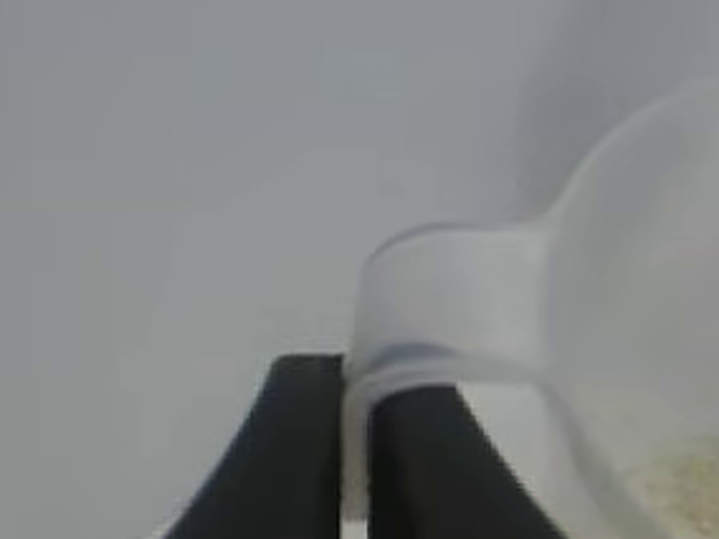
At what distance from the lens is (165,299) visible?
40.9 centimetres

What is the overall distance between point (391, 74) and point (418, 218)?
57 millimetres

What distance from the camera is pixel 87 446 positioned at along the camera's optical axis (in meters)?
0.42

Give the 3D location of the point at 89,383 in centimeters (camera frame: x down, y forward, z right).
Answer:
(3.5, 41.0, -8.3)

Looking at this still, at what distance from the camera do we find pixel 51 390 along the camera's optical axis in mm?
404

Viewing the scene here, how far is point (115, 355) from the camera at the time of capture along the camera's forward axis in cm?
40.9

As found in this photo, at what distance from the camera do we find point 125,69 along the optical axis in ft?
1.19

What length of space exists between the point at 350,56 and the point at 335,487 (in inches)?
12.24

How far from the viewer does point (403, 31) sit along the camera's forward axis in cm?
40.4

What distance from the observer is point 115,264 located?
0.39 metres

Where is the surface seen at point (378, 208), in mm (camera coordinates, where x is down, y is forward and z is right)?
(-20, 433, 6)

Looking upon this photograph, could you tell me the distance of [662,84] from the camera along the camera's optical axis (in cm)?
46.9

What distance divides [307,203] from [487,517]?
0.33m

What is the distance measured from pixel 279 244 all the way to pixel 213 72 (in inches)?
2.64

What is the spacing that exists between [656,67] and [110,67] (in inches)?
8.04

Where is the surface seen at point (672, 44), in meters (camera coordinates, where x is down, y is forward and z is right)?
(-0.081, 0.462, 0.112)

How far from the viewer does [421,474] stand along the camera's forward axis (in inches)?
3.82
